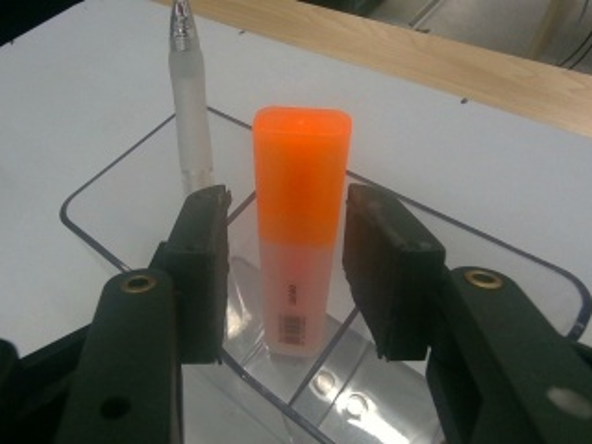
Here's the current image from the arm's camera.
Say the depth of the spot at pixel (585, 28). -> Measured from the camera, the spot at pixel (585, 28) is 148.9 centimetres away.
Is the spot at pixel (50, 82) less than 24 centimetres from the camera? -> No
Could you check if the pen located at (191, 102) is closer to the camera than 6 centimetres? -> No
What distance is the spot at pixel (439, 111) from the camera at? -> The camera is separated from the spot at pixel (439, 111) by 28.6 centimetres.
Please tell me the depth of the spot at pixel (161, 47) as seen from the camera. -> The photo places the spot at pixel (161, 47) at a depth of 35.6 centimetres.
